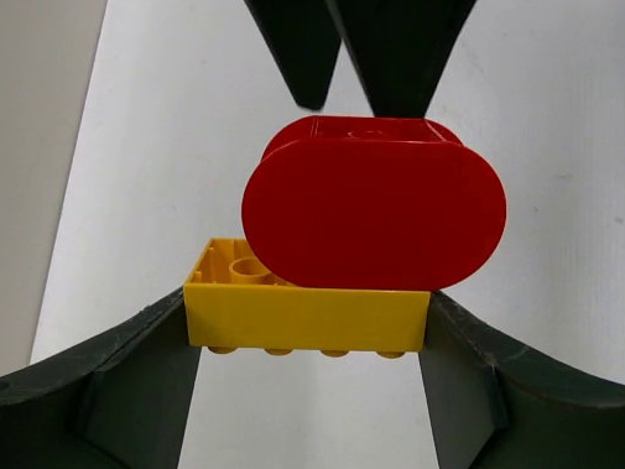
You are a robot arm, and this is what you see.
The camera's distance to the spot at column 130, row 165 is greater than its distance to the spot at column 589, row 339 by twenty-one centimetres.
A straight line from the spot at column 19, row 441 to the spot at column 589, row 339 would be thirty-nine centimetres long.
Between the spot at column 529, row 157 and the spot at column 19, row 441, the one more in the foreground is the spot at column 19, row 441.
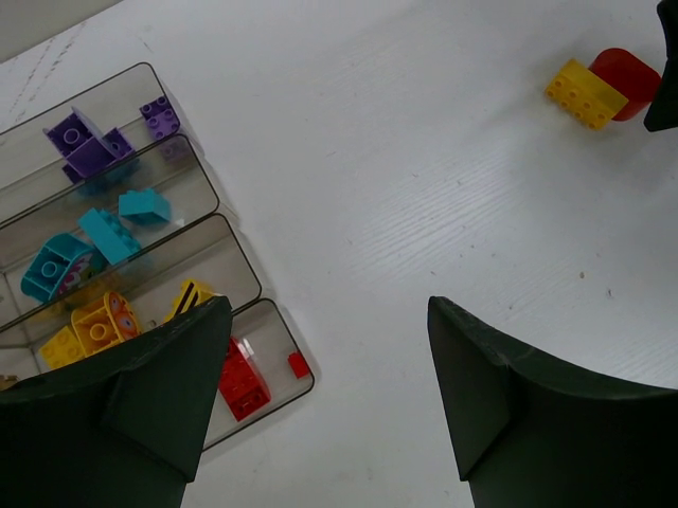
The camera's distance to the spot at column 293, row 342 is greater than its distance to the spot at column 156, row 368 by twenty-seven centimetres.
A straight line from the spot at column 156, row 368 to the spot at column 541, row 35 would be forty-seven centimetres long.
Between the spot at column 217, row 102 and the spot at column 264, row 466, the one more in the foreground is the spot at column 264, row 466.
